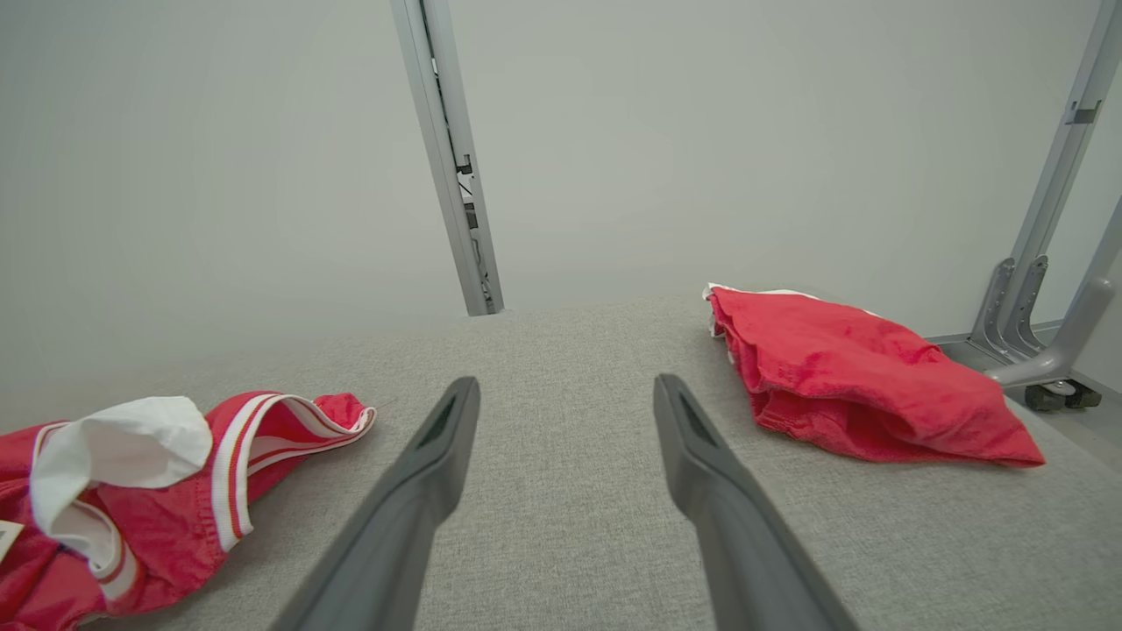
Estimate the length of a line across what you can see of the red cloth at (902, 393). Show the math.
True span ≈ 15.3 cm
Endpoints: (730, 352), (1022, 422)
Span in pixels = √((1022 - 730)² + (422 - 352)²) = 300 px
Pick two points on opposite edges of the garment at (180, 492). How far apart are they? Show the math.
True span ≈ 8.6 cm
Endpoints: (159, 398), (202, 584)
Span in pixels = √((202 - 159)² + (584 - 398)²) = 191 px
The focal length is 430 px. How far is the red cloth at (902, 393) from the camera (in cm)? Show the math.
Distance from the camera = focal length × true span / span in pixels = 430 × 15.3 / 300 = 21.9 cm
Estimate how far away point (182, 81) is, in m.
0.574
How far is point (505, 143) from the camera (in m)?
0.650
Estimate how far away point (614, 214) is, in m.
0.706
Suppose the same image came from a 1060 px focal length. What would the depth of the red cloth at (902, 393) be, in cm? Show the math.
Distance from the camera = focal length × true span / span in pixels = 1060 × 15.3 / 300 = 54.1 cm
